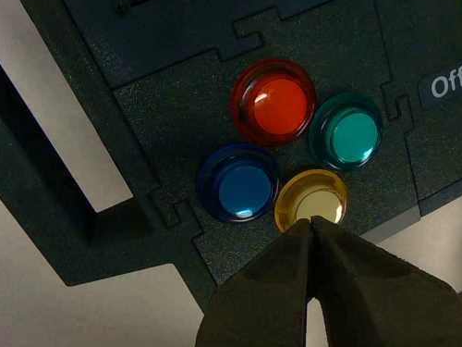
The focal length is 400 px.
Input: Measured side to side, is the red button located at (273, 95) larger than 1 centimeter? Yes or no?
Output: Yes
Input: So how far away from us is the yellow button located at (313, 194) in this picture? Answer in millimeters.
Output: Approx. 157 millimeters
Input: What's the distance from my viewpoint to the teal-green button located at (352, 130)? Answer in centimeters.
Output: Approx. 15.2 centimeters
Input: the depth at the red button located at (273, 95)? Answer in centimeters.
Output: Approx. 13.8 centimeters
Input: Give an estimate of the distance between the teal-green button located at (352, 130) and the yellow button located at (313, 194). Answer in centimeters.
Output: Approx. 2.9 centimeters
